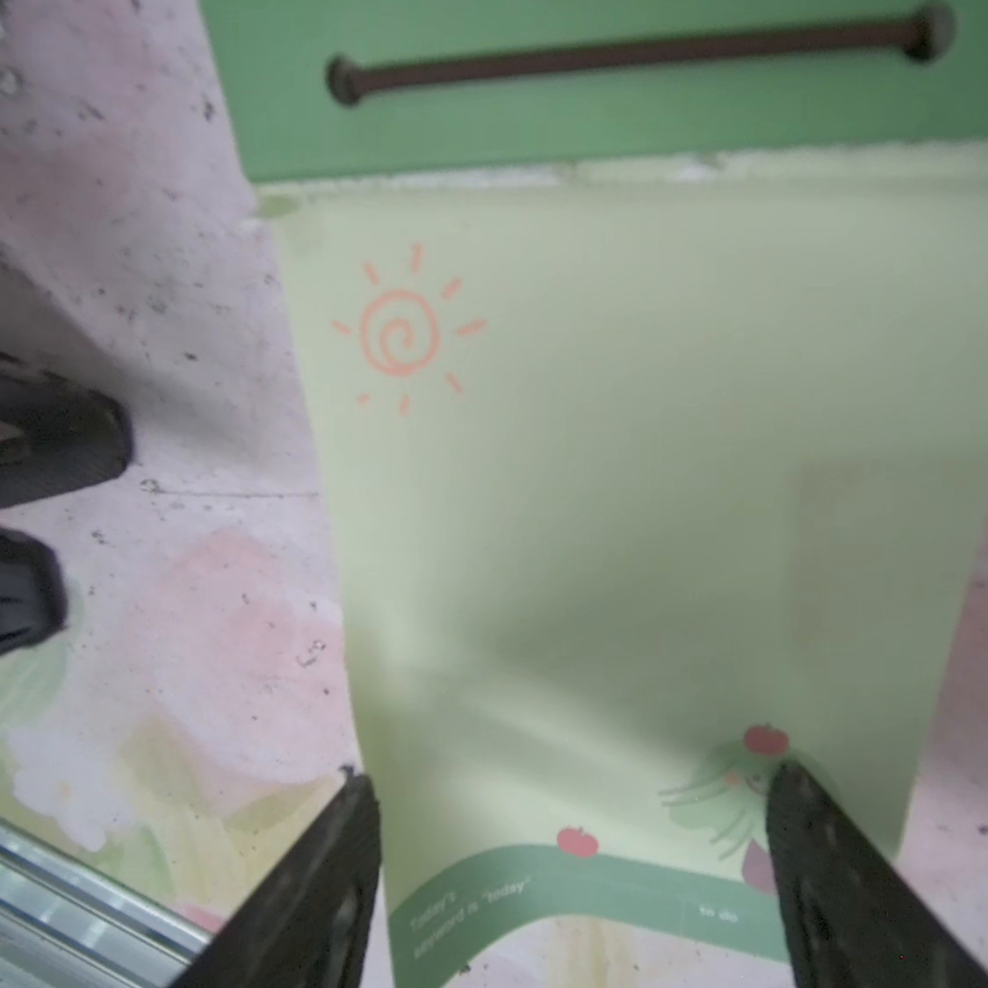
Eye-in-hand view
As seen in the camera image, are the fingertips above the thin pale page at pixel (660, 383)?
no

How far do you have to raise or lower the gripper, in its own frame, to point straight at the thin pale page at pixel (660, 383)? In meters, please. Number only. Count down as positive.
-0.064

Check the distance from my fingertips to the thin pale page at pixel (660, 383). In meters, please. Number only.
0.065

